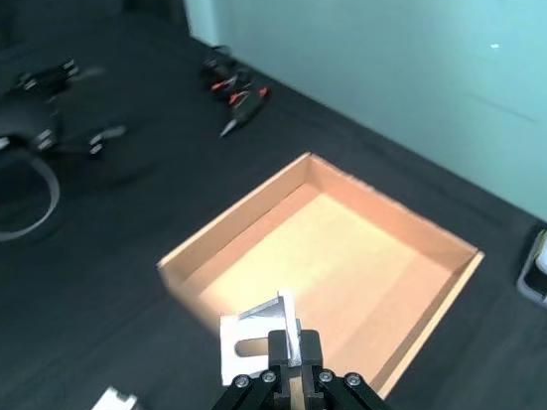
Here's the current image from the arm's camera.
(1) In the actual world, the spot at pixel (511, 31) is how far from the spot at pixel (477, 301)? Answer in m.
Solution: About 0.450 meters.
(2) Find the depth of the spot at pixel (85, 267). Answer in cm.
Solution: Looks like 36.9 centimeters.
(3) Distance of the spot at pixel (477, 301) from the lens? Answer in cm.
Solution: Roughly 36.1 centimeters from the viewpoint.
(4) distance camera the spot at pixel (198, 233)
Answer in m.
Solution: Looks like 0.352 meters.
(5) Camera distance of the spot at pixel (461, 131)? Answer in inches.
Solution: Depth: 28.8 inches.
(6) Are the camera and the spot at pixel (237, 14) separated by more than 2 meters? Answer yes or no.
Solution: no
